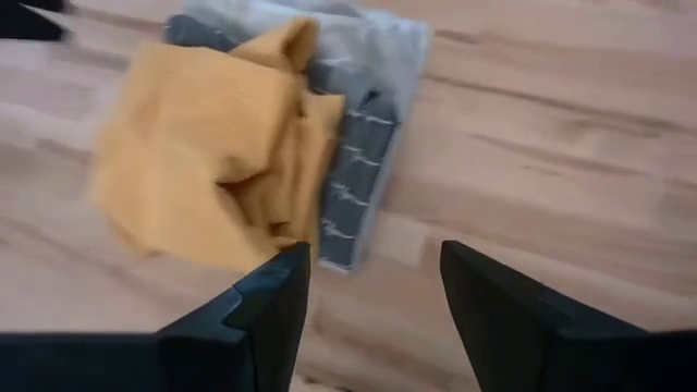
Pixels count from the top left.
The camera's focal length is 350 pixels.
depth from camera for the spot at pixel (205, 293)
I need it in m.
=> Approx. 0.351 metres.
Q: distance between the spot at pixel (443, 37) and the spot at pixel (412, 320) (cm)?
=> Approx. 25.5 centimetres.
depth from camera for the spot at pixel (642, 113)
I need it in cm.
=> Approx. 28.5 centimetres.
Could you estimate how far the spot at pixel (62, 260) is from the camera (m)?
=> Approx. 0.393 metres.
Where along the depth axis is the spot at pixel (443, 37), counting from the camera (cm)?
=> Approx. 32.2 centimetres.
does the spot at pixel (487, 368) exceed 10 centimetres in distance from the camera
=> Nope.
